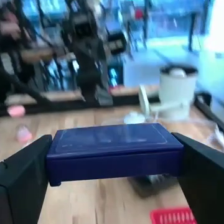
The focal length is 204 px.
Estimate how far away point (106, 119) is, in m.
0.668
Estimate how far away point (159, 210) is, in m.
0.315
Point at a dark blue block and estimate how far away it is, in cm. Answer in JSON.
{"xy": [116, 152], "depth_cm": 8.9}
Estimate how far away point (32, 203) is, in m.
0.078
